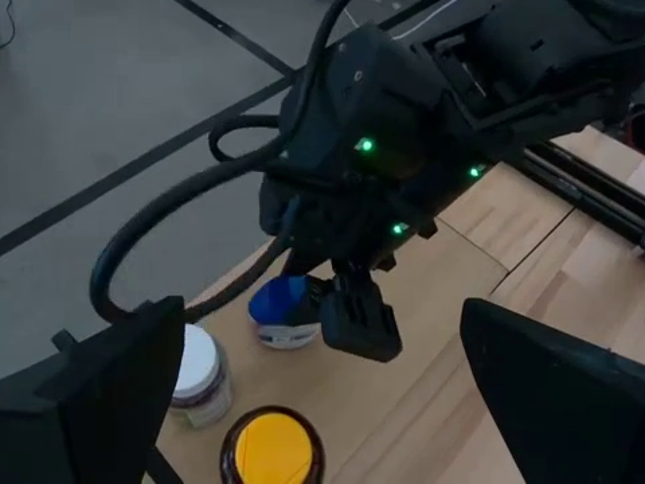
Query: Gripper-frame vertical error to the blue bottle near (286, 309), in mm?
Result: Go 114 mm down.
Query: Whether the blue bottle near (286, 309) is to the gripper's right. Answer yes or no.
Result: No.
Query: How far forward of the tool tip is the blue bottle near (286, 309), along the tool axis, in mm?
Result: Around 219 mm to go.
